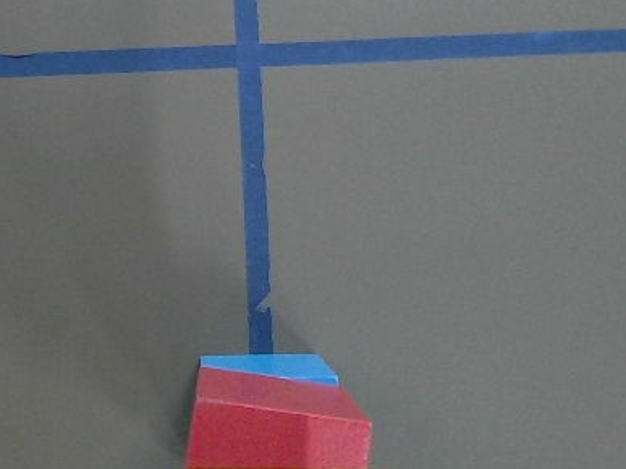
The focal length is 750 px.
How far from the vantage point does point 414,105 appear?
1.055 ft

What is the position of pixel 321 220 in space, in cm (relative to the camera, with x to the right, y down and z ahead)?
(0.3, -0.6, 31.7)

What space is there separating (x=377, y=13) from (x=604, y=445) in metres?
0.20

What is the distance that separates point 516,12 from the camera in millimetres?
327

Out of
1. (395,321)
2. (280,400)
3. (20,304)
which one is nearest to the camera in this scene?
(280,400)

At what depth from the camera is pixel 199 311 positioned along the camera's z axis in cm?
31.1

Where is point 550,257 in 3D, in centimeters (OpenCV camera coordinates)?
(9.9, 0.9, 33.0)

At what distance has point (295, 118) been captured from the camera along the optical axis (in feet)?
1.03

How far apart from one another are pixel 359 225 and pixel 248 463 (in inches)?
4.68

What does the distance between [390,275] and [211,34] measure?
126 millimetres

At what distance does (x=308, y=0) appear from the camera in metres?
0.32

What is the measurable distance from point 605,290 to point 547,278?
2.5 cm

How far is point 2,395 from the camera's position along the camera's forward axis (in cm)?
30.0

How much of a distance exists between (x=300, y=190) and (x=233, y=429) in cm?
11.4

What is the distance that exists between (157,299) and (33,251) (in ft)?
0.18

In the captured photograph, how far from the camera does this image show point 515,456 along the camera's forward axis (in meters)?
0.33

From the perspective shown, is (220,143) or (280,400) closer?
(280,400)

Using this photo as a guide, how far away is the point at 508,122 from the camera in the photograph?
327 millimetres

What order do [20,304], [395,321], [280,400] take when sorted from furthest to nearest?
[395,321], [20,304], [280,400]

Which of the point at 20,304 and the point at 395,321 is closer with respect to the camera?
the point at 20,304

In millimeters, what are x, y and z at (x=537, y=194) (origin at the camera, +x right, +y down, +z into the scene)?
(94, -17, 329)

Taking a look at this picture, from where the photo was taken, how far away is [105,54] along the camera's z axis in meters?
0.30

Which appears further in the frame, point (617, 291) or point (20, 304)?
point (617, 291)
